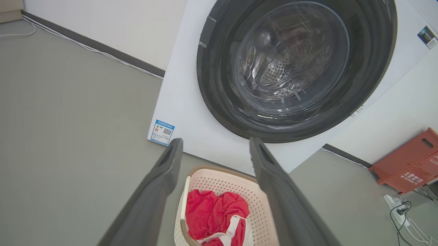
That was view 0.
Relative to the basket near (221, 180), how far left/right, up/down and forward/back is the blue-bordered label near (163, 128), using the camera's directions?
0.211m to the left, 0.172m up and 0.055m forward
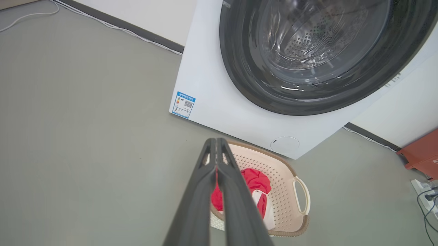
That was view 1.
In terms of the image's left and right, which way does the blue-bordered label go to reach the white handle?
right
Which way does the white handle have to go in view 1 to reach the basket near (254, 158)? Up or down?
up
